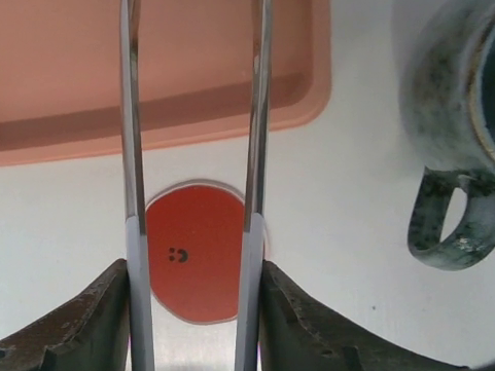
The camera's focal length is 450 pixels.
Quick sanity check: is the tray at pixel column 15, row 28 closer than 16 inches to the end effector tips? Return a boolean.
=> True
